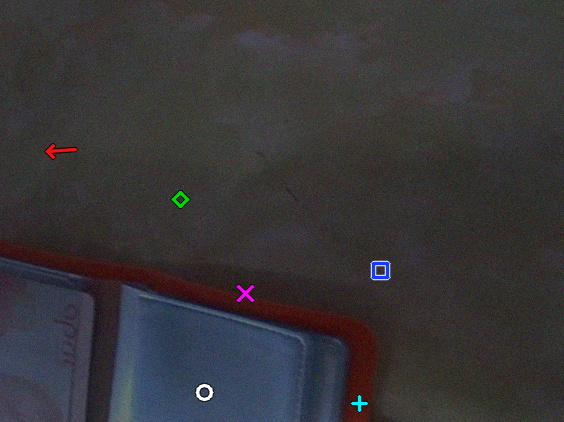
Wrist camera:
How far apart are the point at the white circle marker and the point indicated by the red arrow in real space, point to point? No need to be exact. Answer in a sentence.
A straight line from the point at the white circle marker to the point indicated by the red arrow would be 94 mm long.
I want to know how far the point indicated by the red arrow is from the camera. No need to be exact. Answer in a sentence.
Seen from the camera, the point indicated by the red arrow lies at a depth of 177 mm.
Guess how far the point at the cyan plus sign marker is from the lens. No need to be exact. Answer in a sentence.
The camera is separated from the point at the cyan plus sign marker by 136 mm.
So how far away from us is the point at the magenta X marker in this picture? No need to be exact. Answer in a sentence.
Measured from the camera, the point at the magenta X marker is 150 mm away.
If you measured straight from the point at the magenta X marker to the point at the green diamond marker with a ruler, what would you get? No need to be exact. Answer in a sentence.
The estimated distance from the point at the green diamond marker to the point at the magenta X marker is 34 mm.
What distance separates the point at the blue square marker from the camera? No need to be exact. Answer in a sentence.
Along the camera's viewing axis, the point at the blue square marker is 136 mm out.
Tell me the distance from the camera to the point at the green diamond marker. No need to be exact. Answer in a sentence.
Along the camera's viewing axis, the point at the green diamond marker is 158 mm out.
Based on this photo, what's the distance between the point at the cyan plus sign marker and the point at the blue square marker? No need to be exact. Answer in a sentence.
The distance separating the point at the cyan plus sign marker and the point at the blue square marker is roughly 35 mm.
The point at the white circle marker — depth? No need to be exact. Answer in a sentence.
The image puts the point at the white circle marker at a depth of 144 mm.
